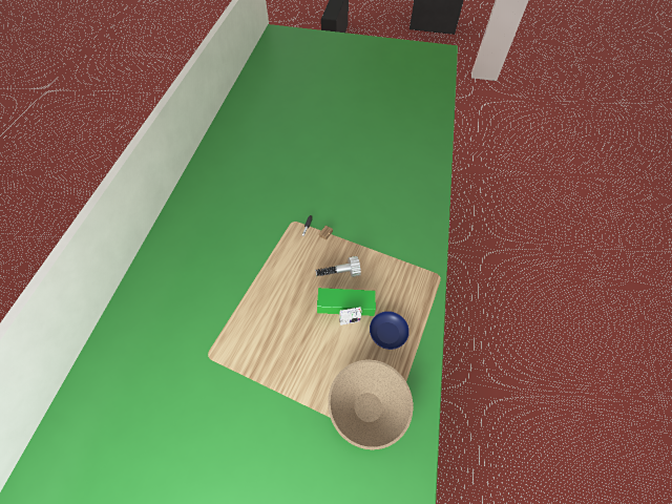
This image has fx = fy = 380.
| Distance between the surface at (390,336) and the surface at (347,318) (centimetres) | 10cm |
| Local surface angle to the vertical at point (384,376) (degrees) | 43 deg |
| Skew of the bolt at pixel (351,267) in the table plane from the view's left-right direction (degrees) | 12 deg |
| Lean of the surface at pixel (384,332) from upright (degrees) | 90 deg |
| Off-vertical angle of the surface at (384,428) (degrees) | 45 deg |
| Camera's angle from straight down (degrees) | 33 deg |
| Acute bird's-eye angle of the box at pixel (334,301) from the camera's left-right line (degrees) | 3 deg |
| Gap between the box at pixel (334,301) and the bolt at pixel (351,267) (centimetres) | 4cm |
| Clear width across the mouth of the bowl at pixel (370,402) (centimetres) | 15cm |
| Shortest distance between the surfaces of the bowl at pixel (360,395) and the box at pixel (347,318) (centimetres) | 10cm |
